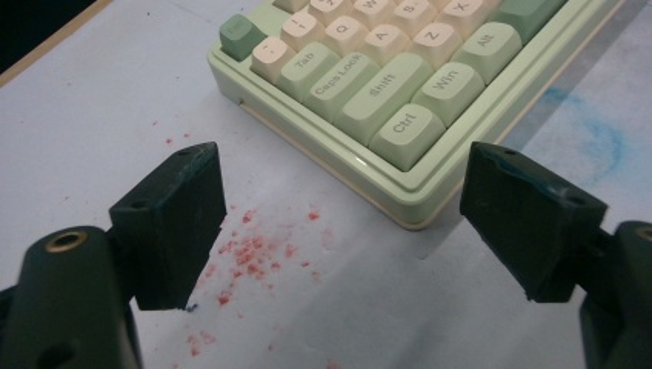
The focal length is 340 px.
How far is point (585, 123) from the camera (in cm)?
12.7
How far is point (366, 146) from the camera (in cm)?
12.6
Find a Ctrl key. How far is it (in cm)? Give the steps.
Location: (403, 131)
Edge pixels: (386, 159), (429, 110)
Span in pixels = sqrt((429 - 386)**2 + (159 - 110)**2) = 65 px
Actual span ~ 2.2 cm
Distance from the camera = focal length * actual span / span in pixels = 340 * 2.2 / 65 = 11.5 cm
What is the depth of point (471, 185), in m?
0.095
